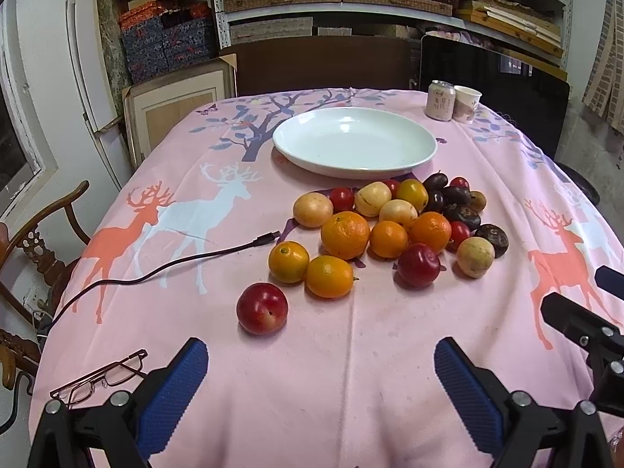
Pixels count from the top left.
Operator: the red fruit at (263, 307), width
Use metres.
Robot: about 0.041 m
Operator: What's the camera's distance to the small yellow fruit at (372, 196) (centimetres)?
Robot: about 29.0 cm
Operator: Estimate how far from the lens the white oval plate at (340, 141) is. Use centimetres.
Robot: about 43.5 cm
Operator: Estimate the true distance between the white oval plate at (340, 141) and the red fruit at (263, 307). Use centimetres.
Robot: about 34.3 cm
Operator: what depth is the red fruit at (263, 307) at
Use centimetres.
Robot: about 20.3 cm
